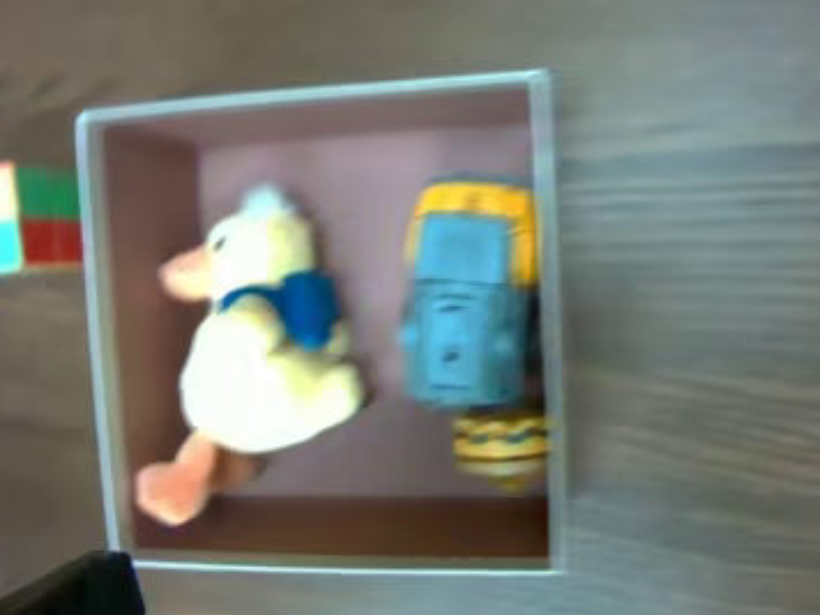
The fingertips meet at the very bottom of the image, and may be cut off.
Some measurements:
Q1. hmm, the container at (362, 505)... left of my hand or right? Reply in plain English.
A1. Horizontally, the container at (362, 505) is offset from the gripper to the left.

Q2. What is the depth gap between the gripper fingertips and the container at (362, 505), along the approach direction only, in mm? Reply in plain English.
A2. Depth-wise, along the approach, the container at (362, 505) lies in front of the fingers by 241 millimetres.

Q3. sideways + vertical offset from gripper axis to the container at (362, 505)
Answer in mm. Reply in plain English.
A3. The in-plane displacement from the gripper axis to the container at (362, 505) amounts to 63 millimetres left and 177 millimetres down.

